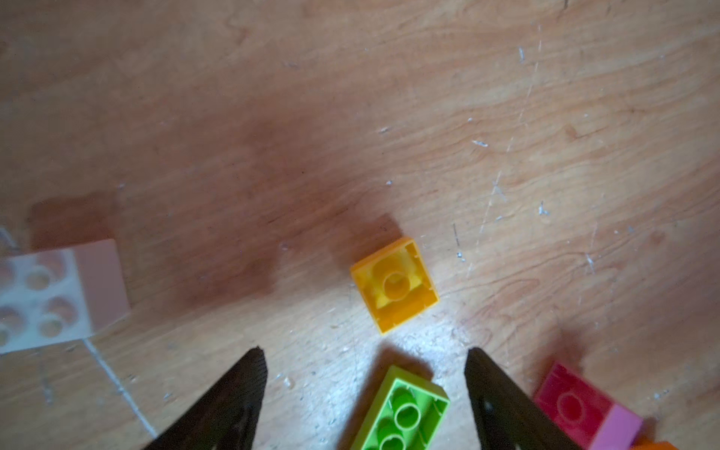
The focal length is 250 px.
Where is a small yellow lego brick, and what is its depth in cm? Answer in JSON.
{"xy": [391, 277], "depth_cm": 11.8}
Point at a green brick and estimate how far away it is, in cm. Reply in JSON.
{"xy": [408, 408], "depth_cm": 12.8}
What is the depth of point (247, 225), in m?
0.12
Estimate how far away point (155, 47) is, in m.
0.10
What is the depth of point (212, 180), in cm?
11.2
